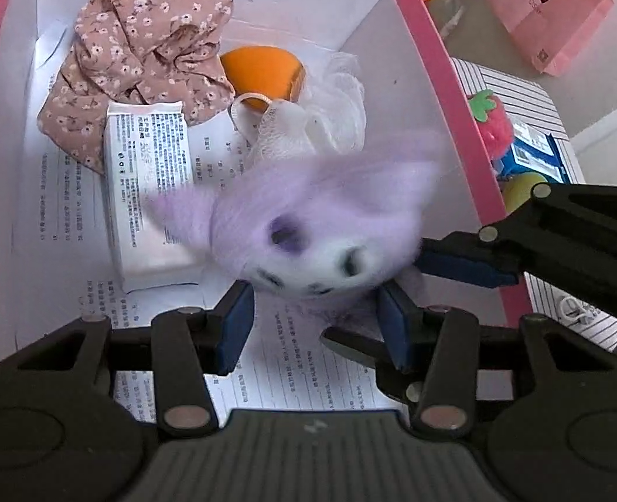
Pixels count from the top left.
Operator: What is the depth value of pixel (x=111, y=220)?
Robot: Maybe 7.6 in.
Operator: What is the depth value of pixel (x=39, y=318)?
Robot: Maybe 6.9 in.
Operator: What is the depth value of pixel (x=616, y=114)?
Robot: Maybe 30.8 in.
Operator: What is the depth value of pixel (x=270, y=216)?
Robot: Maybe 6.2 in.
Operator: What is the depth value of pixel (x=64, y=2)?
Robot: Maybe 7.0 in.
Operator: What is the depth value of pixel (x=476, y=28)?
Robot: Maybe 42.2 in.
